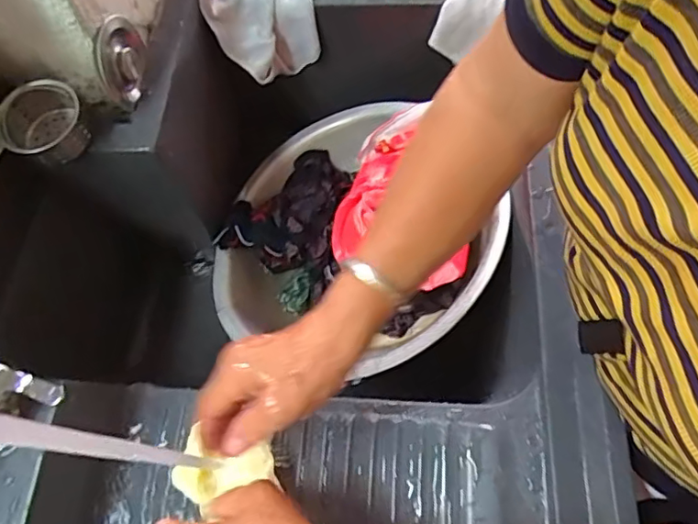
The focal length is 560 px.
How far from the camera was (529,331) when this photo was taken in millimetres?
541

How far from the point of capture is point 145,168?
610 mm

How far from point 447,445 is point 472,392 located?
0.255 feet

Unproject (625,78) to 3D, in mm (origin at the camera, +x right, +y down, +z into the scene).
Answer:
(132, -87, 263)

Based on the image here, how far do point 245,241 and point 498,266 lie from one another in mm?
313

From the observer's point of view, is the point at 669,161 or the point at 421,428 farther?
the point at 421,428

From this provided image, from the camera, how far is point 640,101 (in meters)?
0.259

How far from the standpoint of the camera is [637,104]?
0.261m

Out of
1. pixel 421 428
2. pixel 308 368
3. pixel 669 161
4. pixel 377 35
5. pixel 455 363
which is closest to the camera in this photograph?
pixel 669 161

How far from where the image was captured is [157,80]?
542 mm

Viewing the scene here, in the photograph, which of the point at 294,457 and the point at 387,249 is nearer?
the point at 387,249

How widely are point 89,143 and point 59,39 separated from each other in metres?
0.092

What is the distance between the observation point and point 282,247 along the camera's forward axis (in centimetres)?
68.7

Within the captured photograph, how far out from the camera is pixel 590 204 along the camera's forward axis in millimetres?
302

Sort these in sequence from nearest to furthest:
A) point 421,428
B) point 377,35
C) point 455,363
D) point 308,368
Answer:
point 308,368, point 421,428, point 455,363, point 377,35

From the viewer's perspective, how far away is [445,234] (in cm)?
38.4

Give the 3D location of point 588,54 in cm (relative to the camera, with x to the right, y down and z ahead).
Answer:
(12.8, -11.1, 29.7)

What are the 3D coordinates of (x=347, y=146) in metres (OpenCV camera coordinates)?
(-0.002, -0.155, 0.748)

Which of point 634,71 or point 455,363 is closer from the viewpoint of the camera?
point 634,71

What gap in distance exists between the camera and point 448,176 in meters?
0.375

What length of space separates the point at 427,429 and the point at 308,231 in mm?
302

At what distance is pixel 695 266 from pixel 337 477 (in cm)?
34.6

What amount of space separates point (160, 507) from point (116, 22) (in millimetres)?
443
